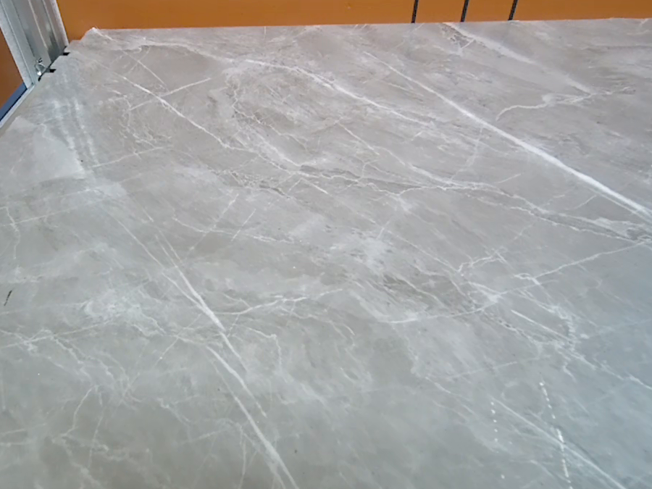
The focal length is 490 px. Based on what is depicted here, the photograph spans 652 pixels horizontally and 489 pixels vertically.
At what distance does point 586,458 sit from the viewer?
185mm

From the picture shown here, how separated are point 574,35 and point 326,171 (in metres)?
0.223

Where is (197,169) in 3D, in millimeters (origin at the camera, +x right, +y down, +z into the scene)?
(-78, -42, 282)

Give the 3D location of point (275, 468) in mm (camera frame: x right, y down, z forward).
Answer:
(-19, 75, 173)

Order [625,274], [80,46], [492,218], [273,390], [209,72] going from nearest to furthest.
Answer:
1. [273,390]
2. [625,274]
3. [492,218]
4. [209,72]
5. [80,46]

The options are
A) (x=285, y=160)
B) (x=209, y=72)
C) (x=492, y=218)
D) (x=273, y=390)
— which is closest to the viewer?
(x=273, y=390)

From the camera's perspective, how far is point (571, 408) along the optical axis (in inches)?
7.75

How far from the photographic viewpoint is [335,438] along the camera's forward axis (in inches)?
7.15

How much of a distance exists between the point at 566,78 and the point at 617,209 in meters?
0.117

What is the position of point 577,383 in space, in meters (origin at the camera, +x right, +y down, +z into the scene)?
(0.089, 0.048, 0.204)

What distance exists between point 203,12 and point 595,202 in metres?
0.332

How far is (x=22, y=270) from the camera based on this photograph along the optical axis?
225mm

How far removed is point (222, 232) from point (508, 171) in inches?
6.14

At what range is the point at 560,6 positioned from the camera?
1.395 ft

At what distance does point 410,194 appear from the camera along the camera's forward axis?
0.893 feet

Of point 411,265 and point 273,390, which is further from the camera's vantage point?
point 411,265

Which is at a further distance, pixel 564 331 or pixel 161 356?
pixel 564 331

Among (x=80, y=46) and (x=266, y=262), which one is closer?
(x=266, y=262)

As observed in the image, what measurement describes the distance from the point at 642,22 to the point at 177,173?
0.345 m

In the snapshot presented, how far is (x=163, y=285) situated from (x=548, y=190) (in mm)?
199

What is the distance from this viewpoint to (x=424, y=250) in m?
0.246

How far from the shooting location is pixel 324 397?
0.192 metres

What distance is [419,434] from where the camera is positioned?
0.186m
